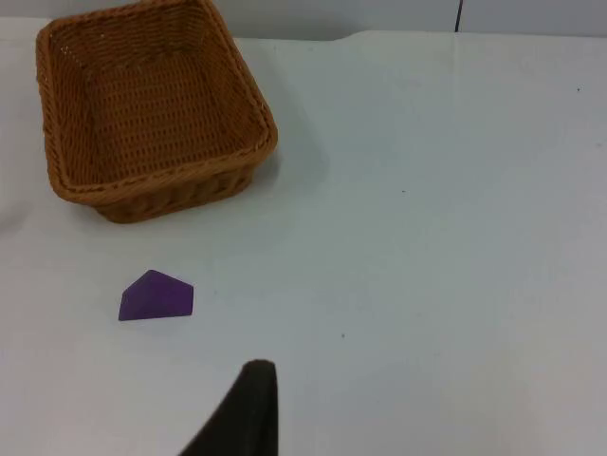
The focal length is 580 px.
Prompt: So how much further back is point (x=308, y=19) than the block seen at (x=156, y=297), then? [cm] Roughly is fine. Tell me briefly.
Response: 27 cm, approximately.

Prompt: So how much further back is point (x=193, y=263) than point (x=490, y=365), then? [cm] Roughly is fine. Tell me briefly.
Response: 7 cm, approximately.

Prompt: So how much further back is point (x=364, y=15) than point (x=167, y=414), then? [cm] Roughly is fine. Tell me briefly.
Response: 32 cm, approximately.

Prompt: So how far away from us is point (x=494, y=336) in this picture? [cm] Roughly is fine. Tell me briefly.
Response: Estimated at 44 cm.

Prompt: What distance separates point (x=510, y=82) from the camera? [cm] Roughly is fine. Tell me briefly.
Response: 66 cm or so.

